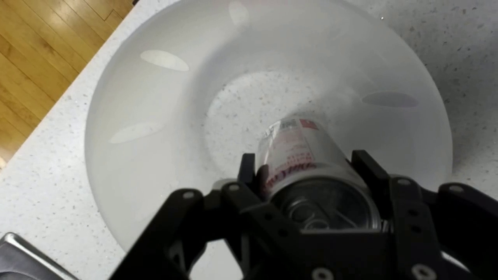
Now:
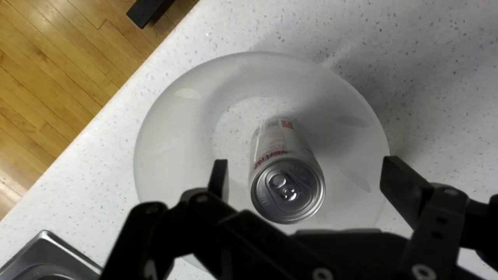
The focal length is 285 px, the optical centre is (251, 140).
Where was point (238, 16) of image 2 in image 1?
out of view
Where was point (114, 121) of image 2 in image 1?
[85, 102]
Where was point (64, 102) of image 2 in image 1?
hidden
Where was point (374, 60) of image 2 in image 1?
[417, 21]
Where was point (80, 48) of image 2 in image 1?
[86, 40]
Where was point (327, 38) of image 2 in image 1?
out of view
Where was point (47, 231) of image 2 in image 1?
[13, 234]
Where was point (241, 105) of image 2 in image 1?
[240, 83]
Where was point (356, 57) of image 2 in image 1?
[393, 18]
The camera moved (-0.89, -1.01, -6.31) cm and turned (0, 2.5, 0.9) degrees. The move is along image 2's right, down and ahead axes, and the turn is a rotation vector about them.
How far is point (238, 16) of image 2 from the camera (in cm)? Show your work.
Match in image 1: out of view, so can't triangulate
Depth ≈ 26.3 cm
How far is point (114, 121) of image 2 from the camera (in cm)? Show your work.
Match in image 1: (85, 102)
Lens distortion: small
With the camera's turn undone = (85, 102) rotated by (0, -2.5, -0.9) degrees = (67, 104)
Disparity in x = 67 - 114 = -47 px
Pixels from centre = 67 - 251 = -184 px
Depth = (focal length × move right - pixels from centre × move ahead) / disparity = (285 × (-0.89) - (-184) × (-6.31)) / (-47) = (-253.65 - 1161.04) / (-47) = -1414.69 / (-47) = 30.1 cm
